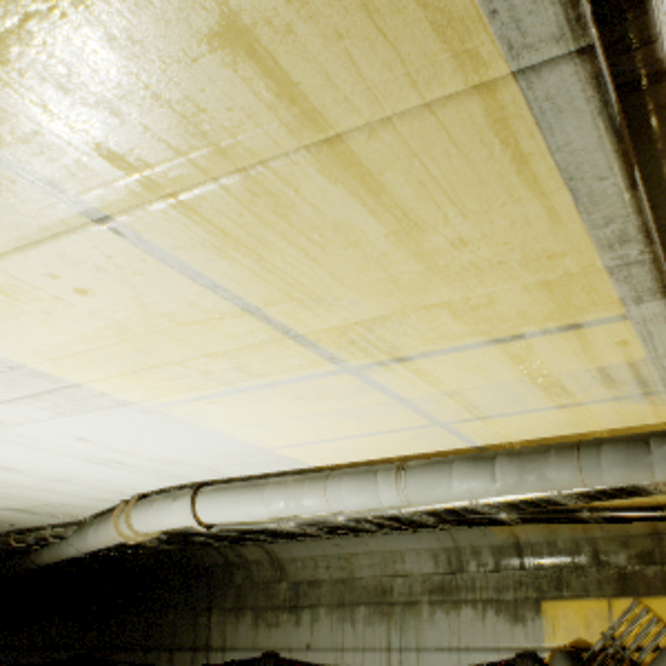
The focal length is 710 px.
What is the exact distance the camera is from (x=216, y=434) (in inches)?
144

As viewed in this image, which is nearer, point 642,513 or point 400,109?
point 400,109

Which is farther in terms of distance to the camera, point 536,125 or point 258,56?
point 536,125

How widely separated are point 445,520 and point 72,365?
12.0ft

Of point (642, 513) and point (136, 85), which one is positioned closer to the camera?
point (136, 85)

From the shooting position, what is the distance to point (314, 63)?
133cm

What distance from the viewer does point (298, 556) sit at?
8.02 m

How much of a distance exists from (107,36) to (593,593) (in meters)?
6.45

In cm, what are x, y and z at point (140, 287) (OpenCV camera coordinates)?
(-55, -12, 217)

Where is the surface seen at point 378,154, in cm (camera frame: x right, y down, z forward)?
(10, -37, 155)

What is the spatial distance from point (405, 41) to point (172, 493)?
13.5ft

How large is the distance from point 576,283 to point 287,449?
2275 millimetres

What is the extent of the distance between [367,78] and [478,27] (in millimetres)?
224

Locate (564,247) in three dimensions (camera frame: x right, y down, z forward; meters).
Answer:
(0.62, -0.22, 1.87)

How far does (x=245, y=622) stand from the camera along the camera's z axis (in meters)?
8.23

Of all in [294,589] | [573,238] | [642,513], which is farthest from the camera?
[294,589]

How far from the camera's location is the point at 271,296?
2.20 metres

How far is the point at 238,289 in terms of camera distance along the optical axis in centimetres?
216

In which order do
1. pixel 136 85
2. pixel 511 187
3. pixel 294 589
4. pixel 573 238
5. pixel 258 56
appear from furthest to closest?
pixel 294 589 > pixel 573 238 > pixel 511 187 > pixel 136 85 > pixel 258 56

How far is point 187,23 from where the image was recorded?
1269 mm

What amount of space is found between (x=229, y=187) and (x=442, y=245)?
0.56 meters

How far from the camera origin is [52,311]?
235cm

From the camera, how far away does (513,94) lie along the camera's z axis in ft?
4.49
